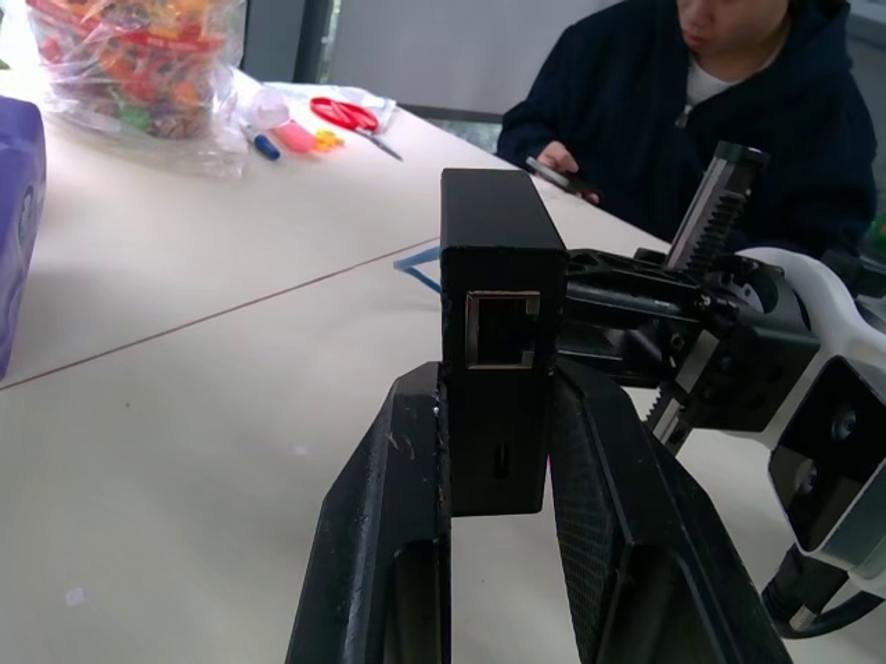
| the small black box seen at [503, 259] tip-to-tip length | 2.7 inches. |
